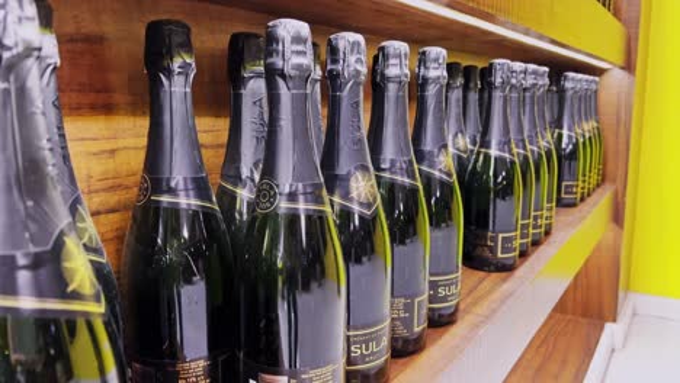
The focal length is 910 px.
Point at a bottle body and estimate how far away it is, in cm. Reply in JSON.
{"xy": [400, 196], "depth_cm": 93.4}
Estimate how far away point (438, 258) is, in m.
0.979
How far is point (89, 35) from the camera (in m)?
0.738
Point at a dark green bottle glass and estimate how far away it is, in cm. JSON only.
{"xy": [241, 151], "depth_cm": 81.3}
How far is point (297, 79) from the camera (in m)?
0.673
